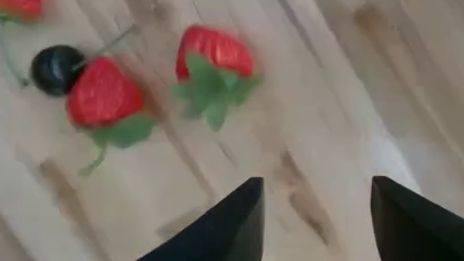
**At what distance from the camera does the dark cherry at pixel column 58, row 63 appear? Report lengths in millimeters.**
Roughly 166mm.

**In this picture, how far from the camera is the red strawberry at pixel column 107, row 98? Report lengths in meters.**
Roughly 0.160m from the viewpoint.

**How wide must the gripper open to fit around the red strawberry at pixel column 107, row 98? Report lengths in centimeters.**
Maybe 3.0cm.

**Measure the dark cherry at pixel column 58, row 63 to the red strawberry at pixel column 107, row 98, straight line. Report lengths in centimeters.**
Looks like 3.1cm.

